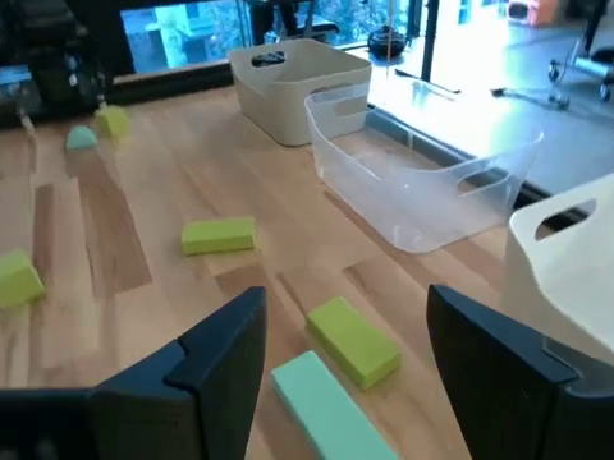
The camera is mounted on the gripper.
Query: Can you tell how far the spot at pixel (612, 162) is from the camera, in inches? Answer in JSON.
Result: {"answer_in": 87.3}
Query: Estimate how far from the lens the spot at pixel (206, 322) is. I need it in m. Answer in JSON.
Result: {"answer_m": 0.084}
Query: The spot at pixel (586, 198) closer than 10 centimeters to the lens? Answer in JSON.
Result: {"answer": false}
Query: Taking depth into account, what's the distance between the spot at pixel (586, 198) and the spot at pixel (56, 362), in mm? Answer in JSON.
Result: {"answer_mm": 362}
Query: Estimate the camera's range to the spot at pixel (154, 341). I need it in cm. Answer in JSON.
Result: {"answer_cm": 28.3}
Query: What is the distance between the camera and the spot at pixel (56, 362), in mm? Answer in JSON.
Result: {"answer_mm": 272}
